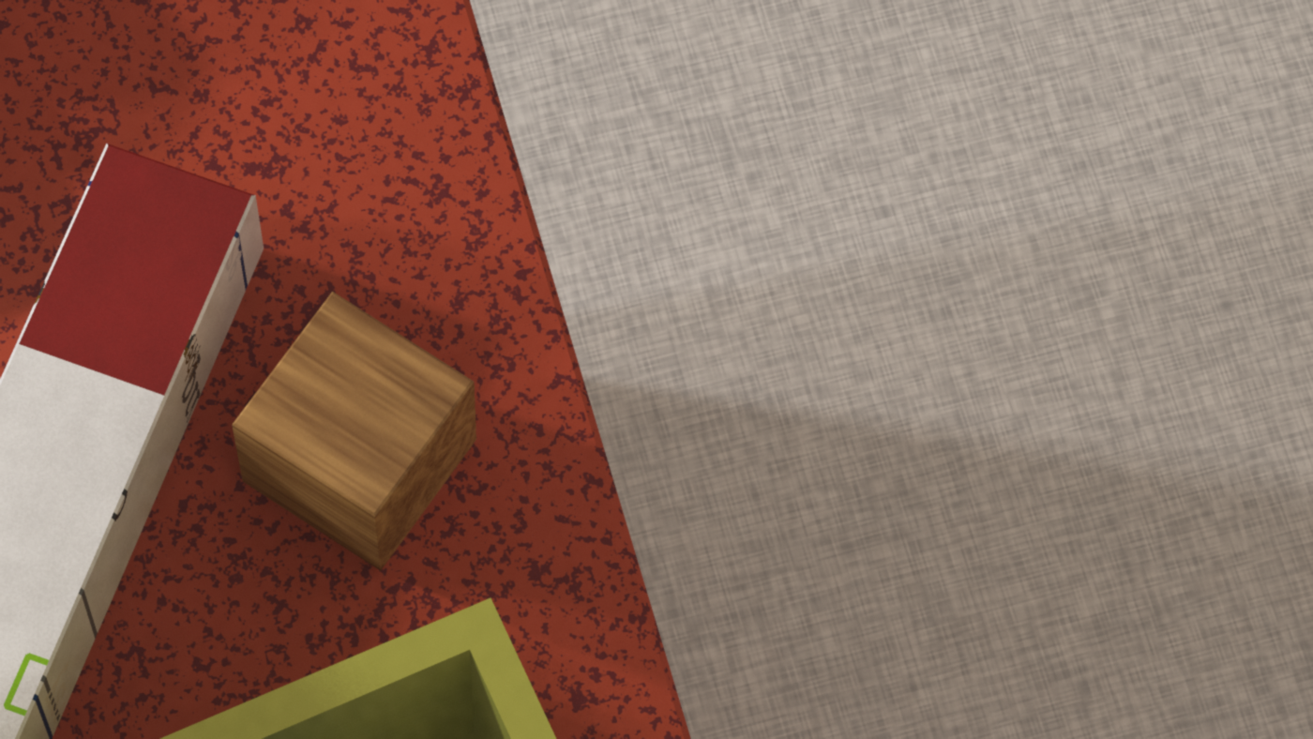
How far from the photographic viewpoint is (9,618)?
110.4cm

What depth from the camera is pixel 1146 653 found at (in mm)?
2087

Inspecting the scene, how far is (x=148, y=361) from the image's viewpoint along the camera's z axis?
113.0 cm

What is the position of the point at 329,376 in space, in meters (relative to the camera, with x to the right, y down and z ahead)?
(-0.084, 0.002, 1.123)

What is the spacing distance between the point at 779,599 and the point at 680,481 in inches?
3.00

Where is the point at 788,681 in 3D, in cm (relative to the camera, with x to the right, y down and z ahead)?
(6.3, 14.8, 207.7)

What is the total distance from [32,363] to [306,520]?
8.4 centimetres

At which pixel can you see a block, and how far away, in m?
(355, 430), 1.117 m

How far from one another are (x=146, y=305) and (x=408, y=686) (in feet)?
0.443

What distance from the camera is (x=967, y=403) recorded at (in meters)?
2.130

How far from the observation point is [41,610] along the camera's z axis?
110.5 centimetres

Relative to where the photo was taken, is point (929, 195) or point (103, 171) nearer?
point (103, 171)

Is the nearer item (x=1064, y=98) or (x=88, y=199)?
(x=88, y=199)

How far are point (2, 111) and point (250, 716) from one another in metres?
0.222

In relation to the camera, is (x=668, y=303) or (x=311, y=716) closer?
(x=311, y=716)

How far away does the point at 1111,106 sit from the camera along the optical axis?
7.183ft

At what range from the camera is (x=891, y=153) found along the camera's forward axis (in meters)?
2.177

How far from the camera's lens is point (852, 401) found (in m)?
2.129
